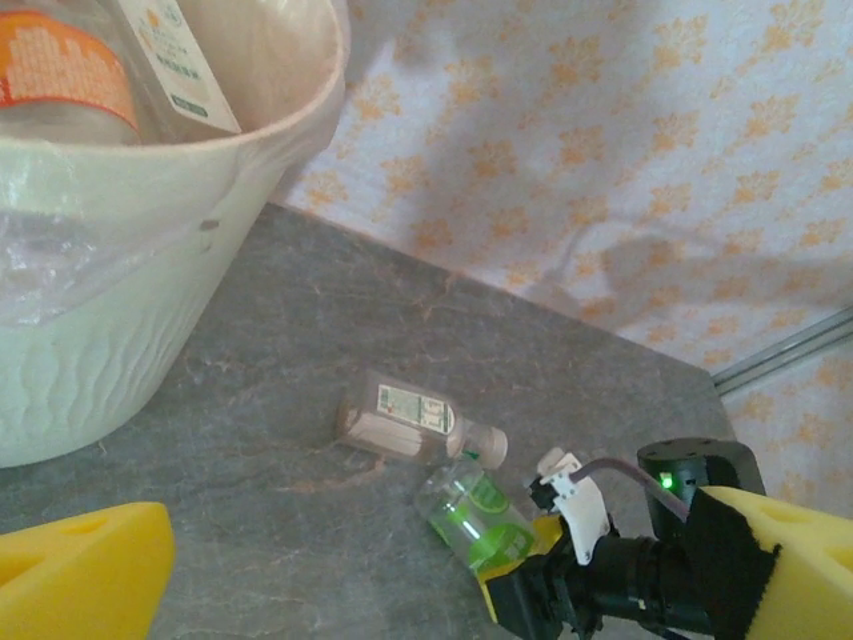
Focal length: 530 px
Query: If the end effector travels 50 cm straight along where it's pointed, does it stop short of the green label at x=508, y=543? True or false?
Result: false
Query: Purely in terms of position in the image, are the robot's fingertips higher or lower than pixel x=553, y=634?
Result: higher
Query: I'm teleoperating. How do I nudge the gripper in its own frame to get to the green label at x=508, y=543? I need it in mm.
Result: 70 to the right, 288 down and 247 forward
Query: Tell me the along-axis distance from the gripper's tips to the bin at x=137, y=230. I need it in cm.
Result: 9.8
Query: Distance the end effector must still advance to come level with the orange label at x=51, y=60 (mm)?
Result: 131
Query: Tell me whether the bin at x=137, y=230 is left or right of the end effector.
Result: left
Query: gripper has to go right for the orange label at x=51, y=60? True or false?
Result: false
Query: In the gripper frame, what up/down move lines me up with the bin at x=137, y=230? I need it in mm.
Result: 24 up
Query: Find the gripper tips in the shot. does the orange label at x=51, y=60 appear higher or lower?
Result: higher
